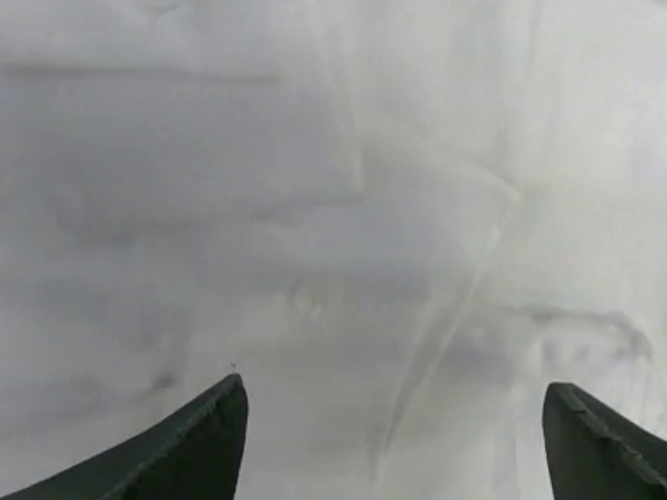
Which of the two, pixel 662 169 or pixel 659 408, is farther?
pixel 659 408

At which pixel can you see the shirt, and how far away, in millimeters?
(382, 186), 162 millimeters

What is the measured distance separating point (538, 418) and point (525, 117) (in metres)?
0.091

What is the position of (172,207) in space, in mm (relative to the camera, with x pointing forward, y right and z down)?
(162, -36, -9)

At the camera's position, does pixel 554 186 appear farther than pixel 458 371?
No

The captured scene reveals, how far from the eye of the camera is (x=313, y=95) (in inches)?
6.00

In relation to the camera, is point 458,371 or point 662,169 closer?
point 662,169

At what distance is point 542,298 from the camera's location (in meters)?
0.177

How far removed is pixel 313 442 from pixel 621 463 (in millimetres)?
115

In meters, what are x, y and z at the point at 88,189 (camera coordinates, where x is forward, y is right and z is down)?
(0.159, -0.054, -0.013)

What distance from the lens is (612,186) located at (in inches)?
6.51

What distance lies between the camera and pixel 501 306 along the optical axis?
17.7cm

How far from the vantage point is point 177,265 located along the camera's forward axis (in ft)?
0.550

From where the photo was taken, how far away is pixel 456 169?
16.1cm

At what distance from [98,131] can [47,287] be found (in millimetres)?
41

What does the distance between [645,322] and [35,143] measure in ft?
0.526

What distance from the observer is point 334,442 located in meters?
0.194

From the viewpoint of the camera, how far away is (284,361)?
0.181 metres
